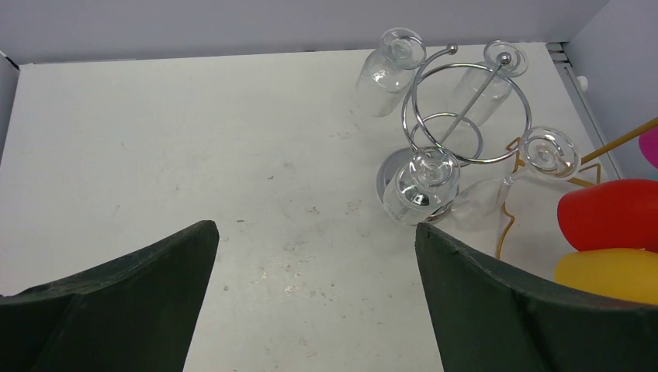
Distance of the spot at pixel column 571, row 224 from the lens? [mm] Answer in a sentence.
Seen from the camera, the spot at pixel column 571, row 224 lies at a depth of 392 millimeters.
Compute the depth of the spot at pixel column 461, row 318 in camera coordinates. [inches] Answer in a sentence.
The spot at pixel column 461, row 318 sits 3.9 inches from the camera.
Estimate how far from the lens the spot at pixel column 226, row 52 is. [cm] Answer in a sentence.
From where the picture was taken, the spot at pixel column 226, row 52 is about 68.8 centimeters away.
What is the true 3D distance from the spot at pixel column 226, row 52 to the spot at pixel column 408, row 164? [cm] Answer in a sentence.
distance from the spot at pixel column 226, row 52 to the spot at pixel column 408, row 164 is roughly 50.4 centimeters
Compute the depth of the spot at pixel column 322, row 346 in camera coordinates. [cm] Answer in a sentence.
The z-distance from the camera to the spot at pixel column 322, row 346 is 50.2 centimeters.
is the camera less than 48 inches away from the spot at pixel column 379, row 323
yes
